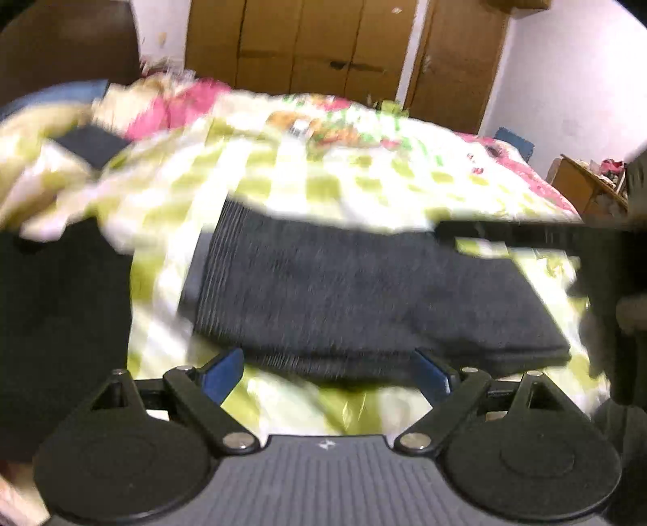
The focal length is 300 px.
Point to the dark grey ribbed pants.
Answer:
[364, 291]

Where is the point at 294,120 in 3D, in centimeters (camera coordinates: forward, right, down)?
(73.5, -8.5, -43.3)

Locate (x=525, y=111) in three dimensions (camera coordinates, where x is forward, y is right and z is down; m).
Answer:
(1.992, 1.856, -1.554)

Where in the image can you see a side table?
(586, 186)

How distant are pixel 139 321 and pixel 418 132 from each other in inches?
41.90

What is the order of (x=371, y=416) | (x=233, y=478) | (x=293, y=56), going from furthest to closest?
(x=293, y=56) → (x=371, y=416) → (x=233, y=478)

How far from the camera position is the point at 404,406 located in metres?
0.219

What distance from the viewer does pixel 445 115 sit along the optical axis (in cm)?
251.1

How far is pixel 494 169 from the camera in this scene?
2.659 ft

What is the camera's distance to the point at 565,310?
34.3 cm

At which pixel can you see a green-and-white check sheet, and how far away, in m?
(324, 182), 0.455 m

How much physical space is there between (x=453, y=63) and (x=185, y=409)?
10.541ft

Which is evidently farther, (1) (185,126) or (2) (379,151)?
(2) (379,151)

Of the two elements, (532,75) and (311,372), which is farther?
(532,75)

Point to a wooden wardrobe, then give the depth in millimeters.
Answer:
(303,41), 1629 millimeters

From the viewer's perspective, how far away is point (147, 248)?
27.8 centimetres

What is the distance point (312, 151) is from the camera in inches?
24.62

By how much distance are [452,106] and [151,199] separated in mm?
3056

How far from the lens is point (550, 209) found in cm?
71.6

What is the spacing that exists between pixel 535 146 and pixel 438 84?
42.73 inches

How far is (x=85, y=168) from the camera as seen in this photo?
0.369 meters
